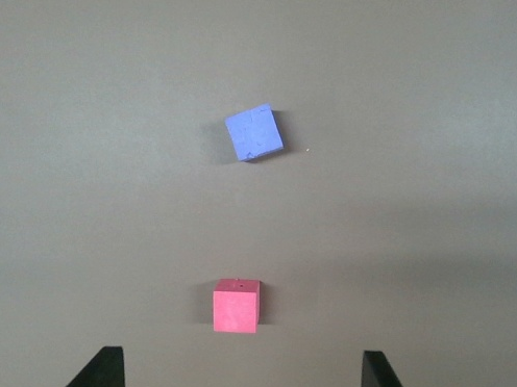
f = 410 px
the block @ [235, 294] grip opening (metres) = 0.062
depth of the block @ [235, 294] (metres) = 0.553
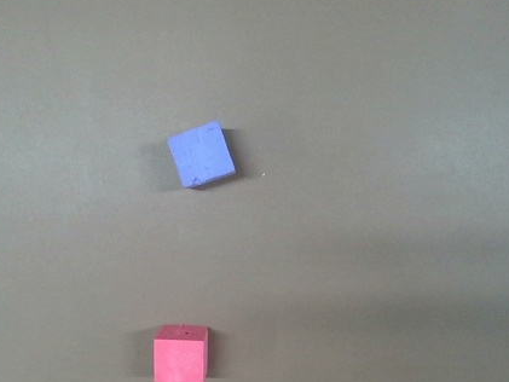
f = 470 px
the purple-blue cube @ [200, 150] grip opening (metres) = 0.060
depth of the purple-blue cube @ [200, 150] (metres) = 0.518
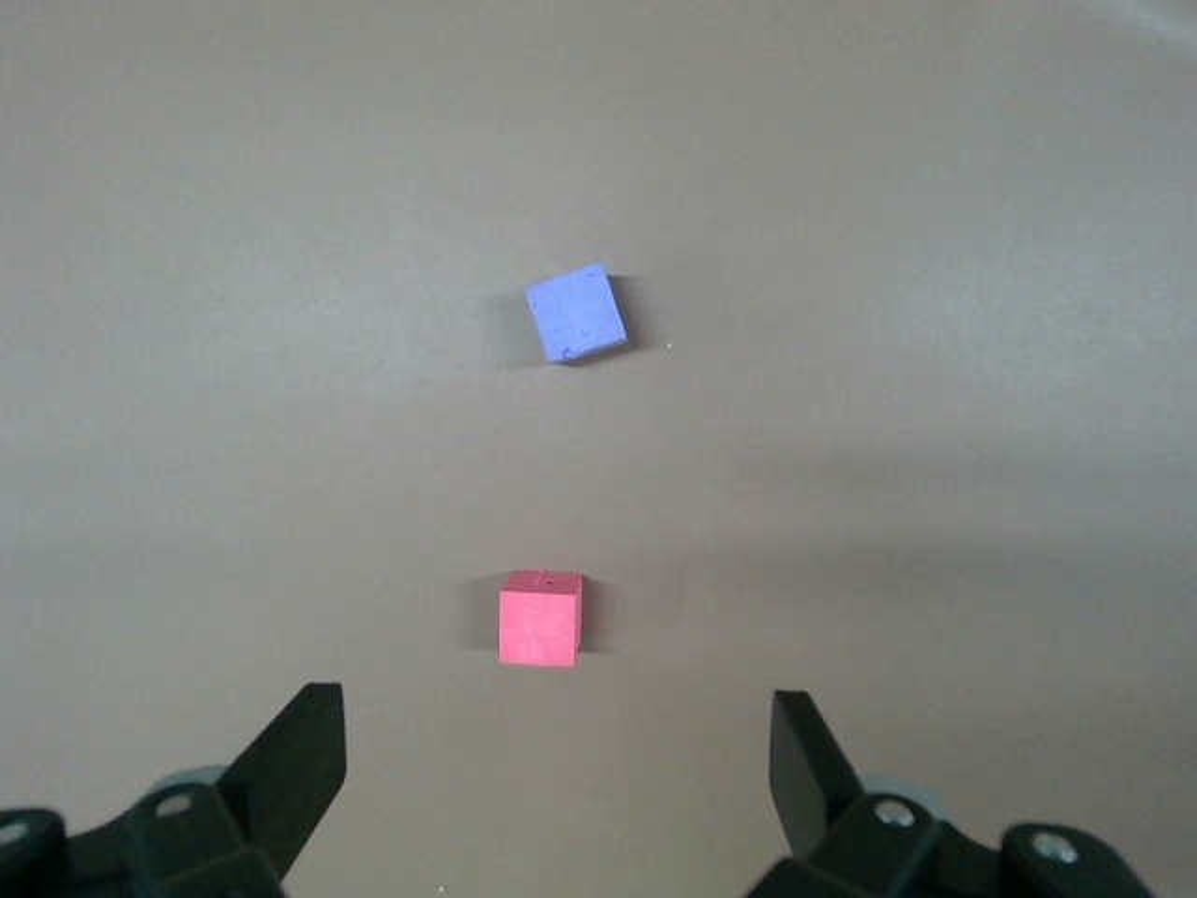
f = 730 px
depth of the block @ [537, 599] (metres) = 0.562
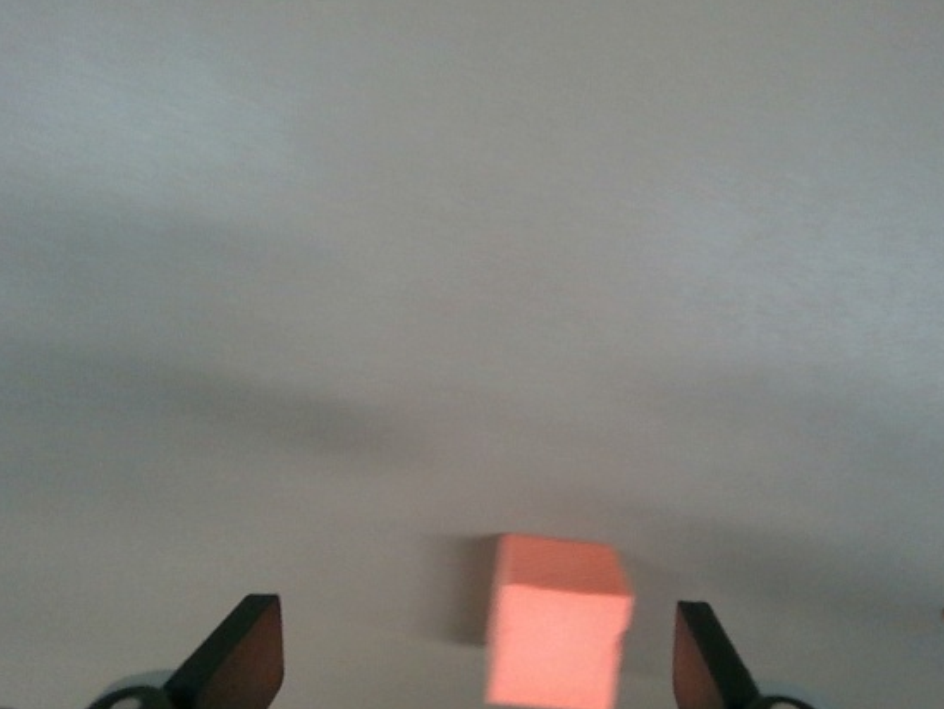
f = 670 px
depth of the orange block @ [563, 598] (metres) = 0.307
